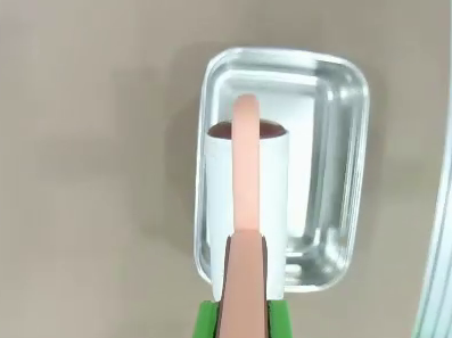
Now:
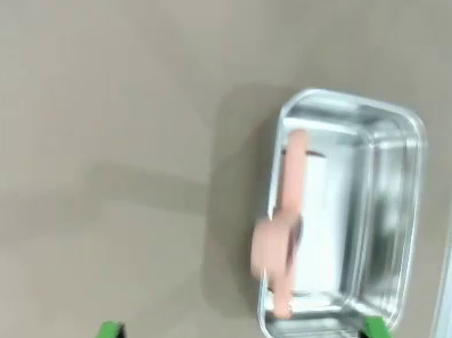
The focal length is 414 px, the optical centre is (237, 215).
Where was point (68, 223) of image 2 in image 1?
[54, 175]
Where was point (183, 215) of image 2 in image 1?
[147, 165]
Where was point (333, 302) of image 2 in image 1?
[296, 248]
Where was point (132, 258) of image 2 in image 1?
[106, 203]
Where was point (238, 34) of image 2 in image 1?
[191, 2]
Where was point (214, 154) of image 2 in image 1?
[172, 111]
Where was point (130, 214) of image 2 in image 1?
[102, 166]
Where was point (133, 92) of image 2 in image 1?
[100, 64]
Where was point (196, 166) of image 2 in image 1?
[156, 123]
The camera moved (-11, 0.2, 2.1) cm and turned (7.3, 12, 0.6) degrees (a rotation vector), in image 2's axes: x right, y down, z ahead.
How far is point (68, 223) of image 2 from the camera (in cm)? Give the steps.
In image 1: (54, 175)
Lens distortion: too large to triangulate
Depth by eye ~ 28.4 cm
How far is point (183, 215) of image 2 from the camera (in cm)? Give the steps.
In image 1: (147, 165)
Lens distortion: small
Corrected for the turn = (147, 165) rotated by (-7.3, -12, -0.6) degrees = (51, 218)
Disparity in x = 51 - 183 = -132 px
Pixels from centre = 51 - 237 = -186 px
Depth = (focal length * move right - pixels from centre * move ahead) / disparity = (414 * (-11) - (-186) * 2.1) / (-132) = (-4554 - (-390.6)) / (-132) = -4163.4 / (-132) = 31.5 cm
